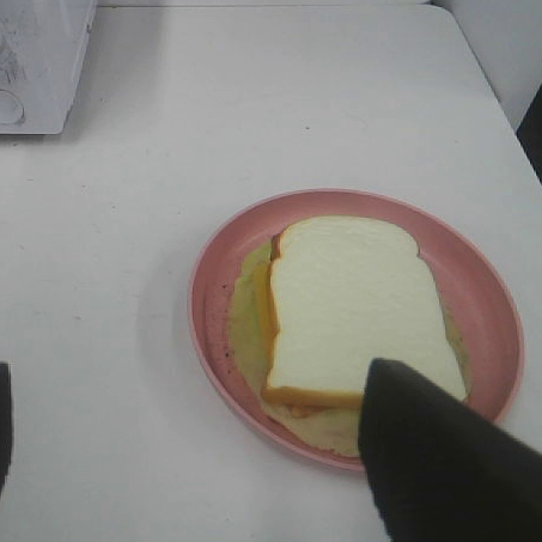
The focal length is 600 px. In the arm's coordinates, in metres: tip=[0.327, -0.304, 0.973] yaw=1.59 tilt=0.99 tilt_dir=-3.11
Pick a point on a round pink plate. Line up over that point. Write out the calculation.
Round pink plate: at (486, 296)
Where the gripper would land: below the image
Offset right in the image ≈ 0.202 m
Offset up in the image ≈ 0.164 m
Image right, in the arm's axes = (cos(yaw), sin(yaw)) = (cos(1.59), sin(1.59)) = (-0.019, 1.000)
Image up, in the arm's axes = (-sin(yaw), cos(yaw)) = (-1.000, -0.019)
Move = offset right × image right + offset up × image up = 0.202 × (-0.019, 1.000) + 0.164 × (-1.000, -0.019) = (-0.168, 0.199) m
New position = tip + move = (0.327, -0.304) + (-0.168, 0.199) = (0.159, -0.105) m
Distance to move = √((-0.168)² + 0.199²) = 0.260 m
Lined up before moving (within 0.02 m)? 0.260 ≥ 0.02, so no
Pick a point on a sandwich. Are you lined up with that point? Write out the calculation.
Sandwich: at (348, 314)
Where the gripper would land: below the image
Offset right in the image ≈ 0.097 m
Offset up in the image ≈ 0.130 m
Image right, in the arm's axes = (cos(yaw), sin(yaw)) = (cos(1.59), sin(1.59)) = (-0.019, 1.000)
Image up, in the arm's axes = (-sin(yaw), cos(yaw)) = (-1.000, -0.019)
Move = offset right × image right + offset up × image up = 0.097 × (-0.019, 1.000) + 0.130 × (-1.000, -0.019) = (-0.132, 0.095) m
New position = tip + move = (0.327, -0.304) + (-0.132, 0.095) = (0.195, -0.209) m
Distance to move = √((-0.132)² + 0.095²) = 0.163 m
Lined up (within 0.02 m)? 0.163 ≥ 0.02, so no
